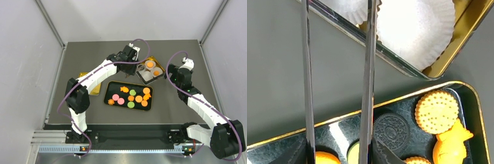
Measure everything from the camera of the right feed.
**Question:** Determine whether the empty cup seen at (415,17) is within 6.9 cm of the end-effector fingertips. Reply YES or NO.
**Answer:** NO

